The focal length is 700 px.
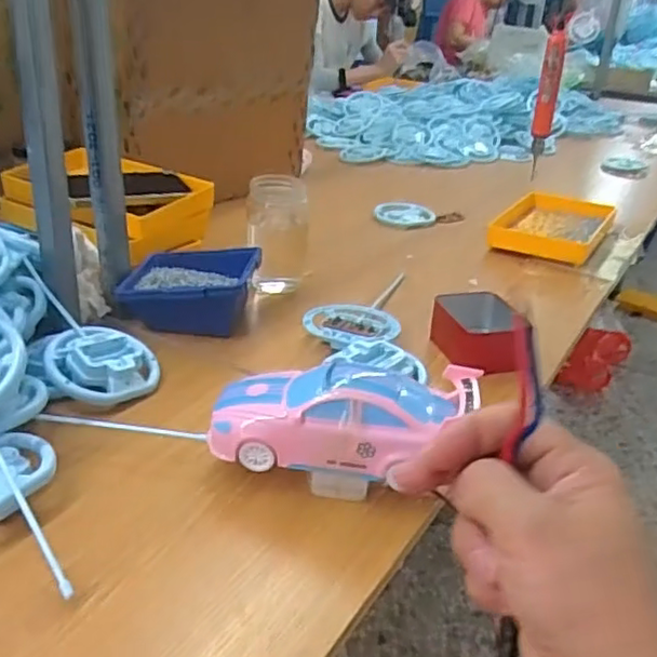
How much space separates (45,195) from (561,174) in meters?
1.508

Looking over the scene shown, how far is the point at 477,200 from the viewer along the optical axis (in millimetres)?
1273

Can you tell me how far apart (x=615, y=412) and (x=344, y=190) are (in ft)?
3.725

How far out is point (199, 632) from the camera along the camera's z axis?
435mm

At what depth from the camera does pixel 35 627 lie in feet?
1.435

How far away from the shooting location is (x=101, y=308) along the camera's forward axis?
77.6 centimetres

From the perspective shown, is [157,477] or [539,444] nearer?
[539,444]

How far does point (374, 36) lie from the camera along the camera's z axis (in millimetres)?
2455

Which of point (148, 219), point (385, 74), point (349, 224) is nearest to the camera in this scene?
point (148, 219)

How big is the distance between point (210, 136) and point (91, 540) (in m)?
0.804

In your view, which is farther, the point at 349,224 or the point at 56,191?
the point at 349,224

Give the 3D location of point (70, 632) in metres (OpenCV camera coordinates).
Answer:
(-0.160, 0.189, 0.434)

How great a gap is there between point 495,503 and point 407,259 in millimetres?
788

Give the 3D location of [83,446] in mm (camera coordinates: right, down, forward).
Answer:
(-212, 103, 606)

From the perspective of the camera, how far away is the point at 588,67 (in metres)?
2.303

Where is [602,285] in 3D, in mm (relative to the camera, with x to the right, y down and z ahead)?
(371, -58, 945)

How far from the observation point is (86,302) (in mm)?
770

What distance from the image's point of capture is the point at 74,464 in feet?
1.913

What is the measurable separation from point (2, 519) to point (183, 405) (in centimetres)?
18.9

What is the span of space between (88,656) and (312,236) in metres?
0.738

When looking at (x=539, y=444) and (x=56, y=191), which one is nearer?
(x=539, y=444)

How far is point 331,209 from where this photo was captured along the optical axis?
118.9cm

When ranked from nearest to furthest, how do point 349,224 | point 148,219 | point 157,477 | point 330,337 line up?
point 157,477, point 330,337, point 148,219, point 349,224
